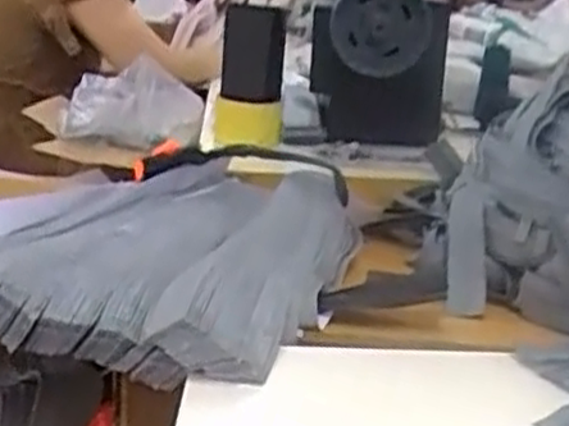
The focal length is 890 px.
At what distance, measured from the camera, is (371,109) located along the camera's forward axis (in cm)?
104.6

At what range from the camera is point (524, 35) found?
2238 millimetres

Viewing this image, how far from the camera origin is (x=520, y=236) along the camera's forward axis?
2.316 ft

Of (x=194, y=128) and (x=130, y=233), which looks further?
(x=194, y=128)

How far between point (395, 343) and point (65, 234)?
274 millimetres

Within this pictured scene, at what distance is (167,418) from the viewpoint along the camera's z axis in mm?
632

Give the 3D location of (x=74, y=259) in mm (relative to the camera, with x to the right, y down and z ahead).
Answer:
(-154, 34, 672)

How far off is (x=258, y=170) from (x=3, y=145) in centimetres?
64.9

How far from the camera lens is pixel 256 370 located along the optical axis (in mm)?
572

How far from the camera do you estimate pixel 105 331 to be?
0.599m

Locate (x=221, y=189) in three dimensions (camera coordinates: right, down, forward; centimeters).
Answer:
(-6.2, -2.3, 88.4)

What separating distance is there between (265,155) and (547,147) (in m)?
0.275

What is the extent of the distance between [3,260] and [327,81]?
513mm

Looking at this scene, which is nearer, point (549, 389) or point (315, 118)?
point (549, 389)

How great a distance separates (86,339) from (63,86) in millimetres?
905

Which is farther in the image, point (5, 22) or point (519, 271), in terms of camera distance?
point (5, 22)

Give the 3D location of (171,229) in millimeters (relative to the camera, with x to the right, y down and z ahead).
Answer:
(-93, 14, 746)

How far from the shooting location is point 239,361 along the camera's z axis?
22.35 inches

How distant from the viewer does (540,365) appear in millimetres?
604

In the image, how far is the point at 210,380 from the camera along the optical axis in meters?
0.578

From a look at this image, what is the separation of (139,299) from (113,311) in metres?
0.019

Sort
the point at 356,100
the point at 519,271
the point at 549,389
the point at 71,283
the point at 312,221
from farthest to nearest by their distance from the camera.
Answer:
1. the point at 356,100
2. the point at 312,221
3. the point at 519,271
4. the point at 71,283
5. the point at 549,389

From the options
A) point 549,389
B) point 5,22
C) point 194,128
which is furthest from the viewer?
point 5,22
